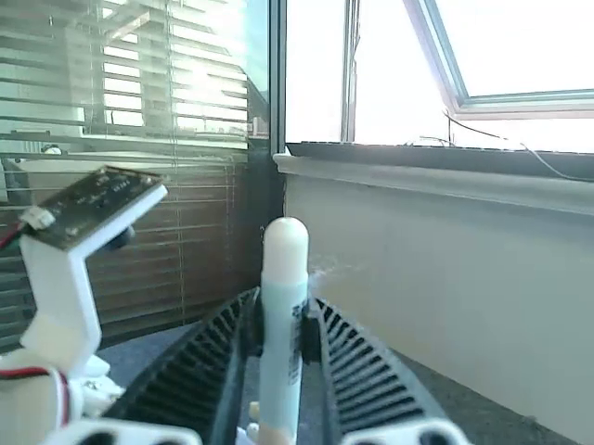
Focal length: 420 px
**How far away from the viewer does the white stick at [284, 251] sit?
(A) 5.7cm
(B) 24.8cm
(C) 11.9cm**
C

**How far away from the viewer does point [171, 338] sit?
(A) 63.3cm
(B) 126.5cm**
A

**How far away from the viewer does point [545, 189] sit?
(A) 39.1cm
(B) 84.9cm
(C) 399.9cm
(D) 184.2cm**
A

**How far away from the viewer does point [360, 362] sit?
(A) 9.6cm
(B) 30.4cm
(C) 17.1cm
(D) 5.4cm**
A

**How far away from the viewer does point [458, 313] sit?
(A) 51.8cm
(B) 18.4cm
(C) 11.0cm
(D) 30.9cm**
A

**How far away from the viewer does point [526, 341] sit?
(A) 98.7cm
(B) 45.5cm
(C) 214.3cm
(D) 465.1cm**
B

